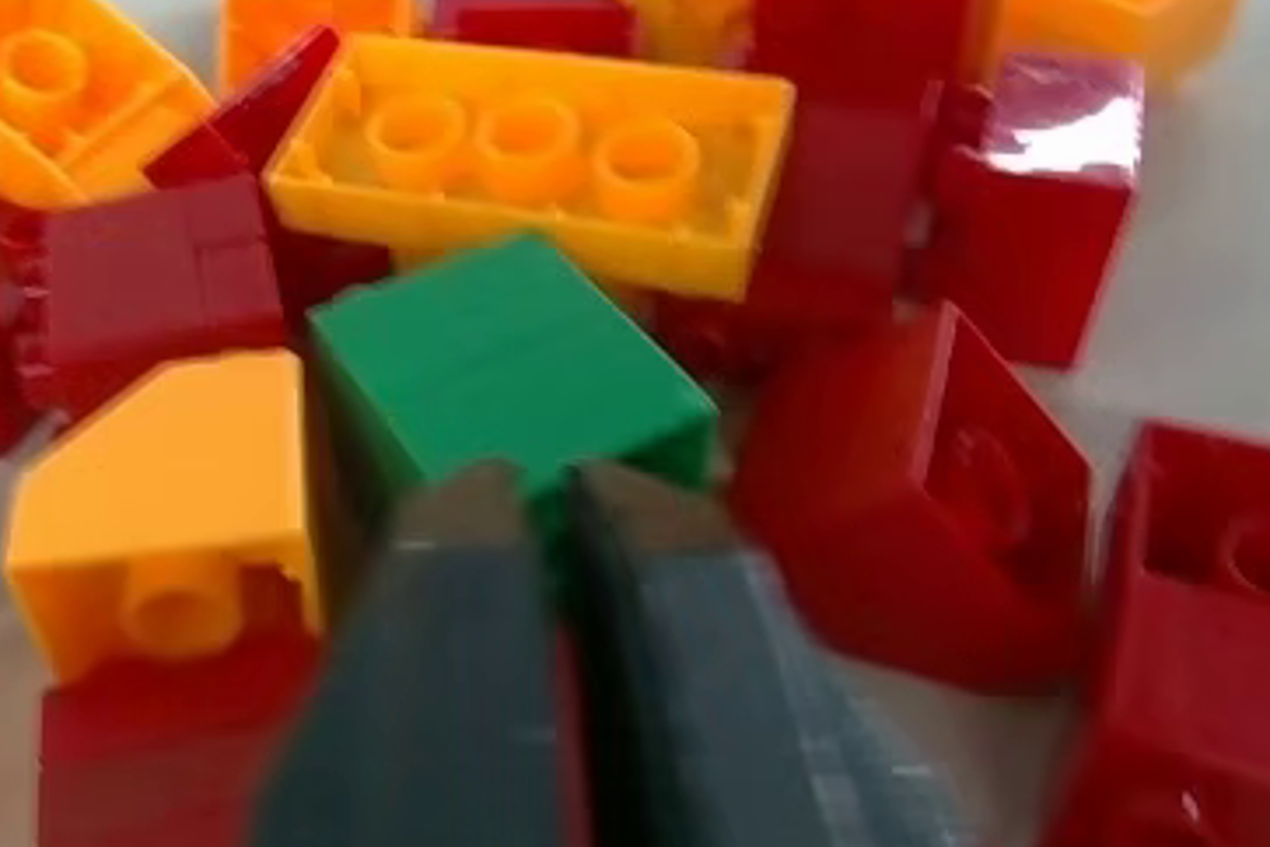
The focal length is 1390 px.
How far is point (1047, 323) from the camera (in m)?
0.171
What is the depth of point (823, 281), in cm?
15.8
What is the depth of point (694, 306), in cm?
16.4
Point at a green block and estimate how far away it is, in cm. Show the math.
Position in the image: (488, 355)
Endpoints: (363, 450), (653, 345)
Size in pixels = √((653 - 363)² + (450 - 345)²) = 308 px
Physical size ≈ 3.1 cm
Distance = focal length × physical size / size in pixels = 1390 × 3.1 / 308 = 14.0 cm
